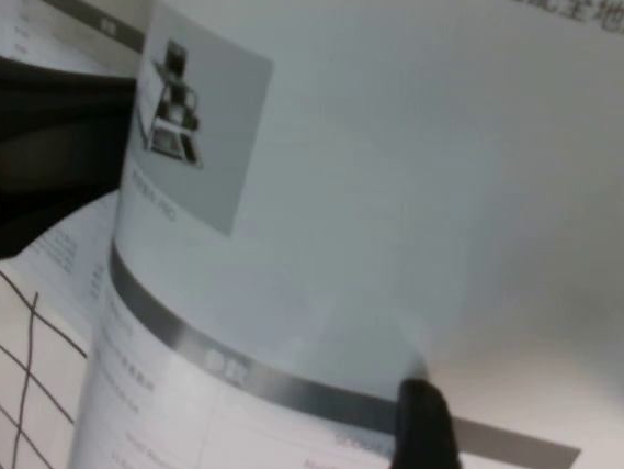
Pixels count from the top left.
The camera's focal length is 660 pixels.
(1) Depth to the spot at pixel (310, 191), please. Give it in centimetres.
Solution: Estimated at 11.7 cm.
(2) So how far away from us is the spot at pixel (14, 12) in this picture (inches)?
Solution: About 10.9 in.
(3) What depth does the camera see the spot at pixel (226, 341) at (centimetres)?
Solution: Close to 12.9 cm.
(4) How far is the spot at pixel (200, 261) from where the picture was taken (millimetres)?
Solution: That's 130 mm.
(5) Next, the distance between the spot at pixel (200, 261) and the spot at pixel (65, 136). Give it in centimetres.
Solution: It's about 10.0 cm.
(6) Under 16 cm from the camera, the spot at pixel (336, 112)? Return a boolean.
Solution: True
